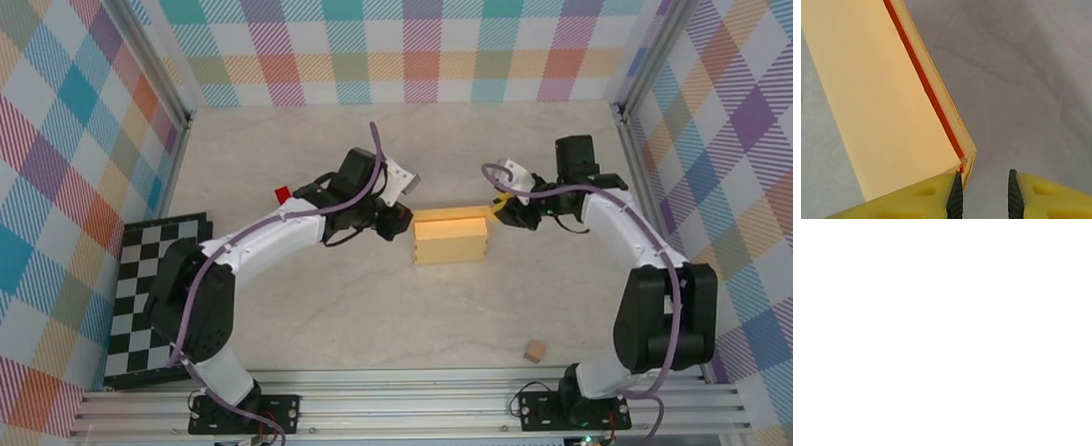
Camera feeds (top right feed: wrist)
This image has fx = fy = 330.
The separation between the fingertips and the yellow-orange flat rectangular cardboard box seen at column 861, row 52 measures 9 centimetres.
